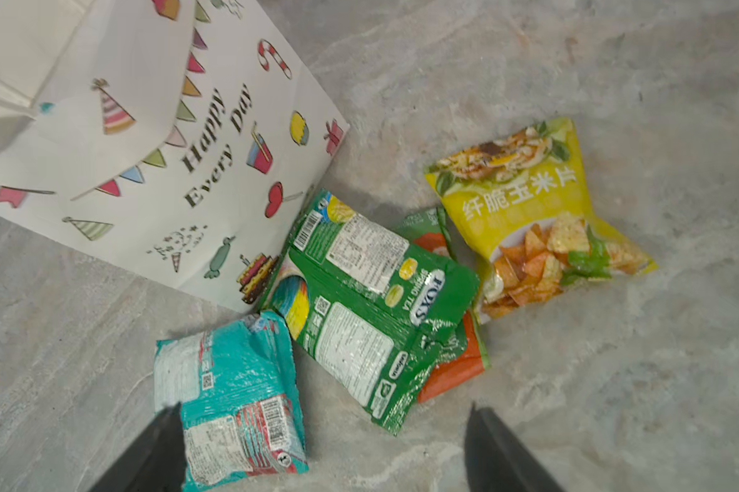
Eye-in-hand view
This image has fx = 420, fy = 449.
1. Moving the teal packet located at (226, 372) only sideways to close the gap with the green packet located at (372, 302), does it go left or right?
Right
2. If image x increased to the left instead, would the x of the green packet located at (372, 302) minus the x of the teal packet located at (226, 372) be negative or positive?
Negative
